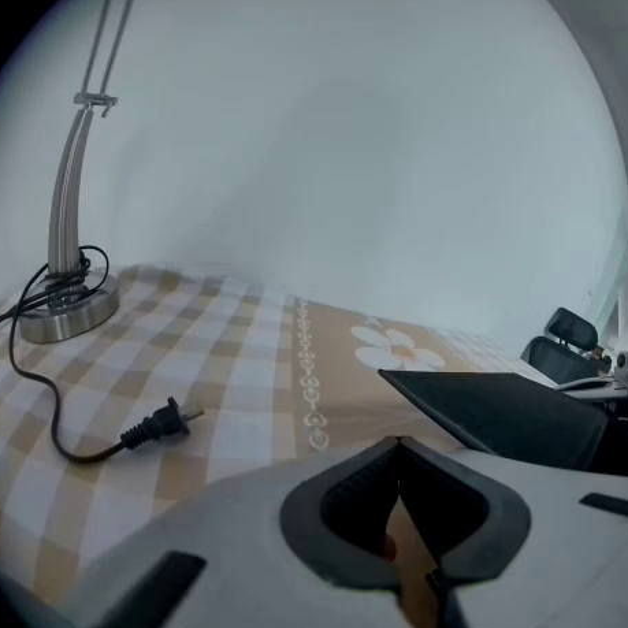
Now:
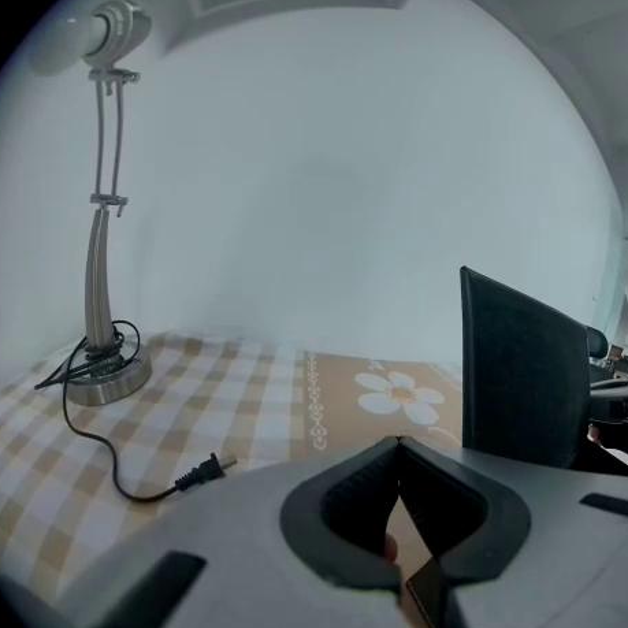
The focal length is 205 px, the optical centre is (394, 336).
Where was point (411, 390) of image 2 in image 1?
[410, 350]
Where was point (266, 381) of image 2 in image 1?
[249, 322]
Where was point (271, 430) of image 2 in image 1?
[251, 376]
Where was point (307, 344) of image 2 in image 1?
[298, 290]
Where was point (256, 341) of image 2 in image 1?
[241, 280]
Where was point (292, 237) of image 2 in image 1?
[296, 166]
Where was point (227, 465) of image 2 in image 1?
[191, 416]
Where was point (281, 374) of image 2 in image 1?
[267, 317]
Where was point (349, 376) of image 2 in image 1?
[344, 328]
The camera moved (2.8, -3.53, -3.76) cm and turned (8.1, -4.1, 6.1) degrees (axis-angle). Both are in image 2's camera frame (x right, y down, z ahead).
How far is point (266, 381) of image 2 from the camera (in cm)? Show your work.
In image 1: (249, 322)
Lens distortion: too large to triangulate
Estimated depth ≈ 30.1 cm
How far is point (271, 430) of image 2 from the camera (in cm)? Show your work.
In image 1: (251, 376)
Lens distortion: too large to triangulate
Estimated depth ≈ 21.2 cm
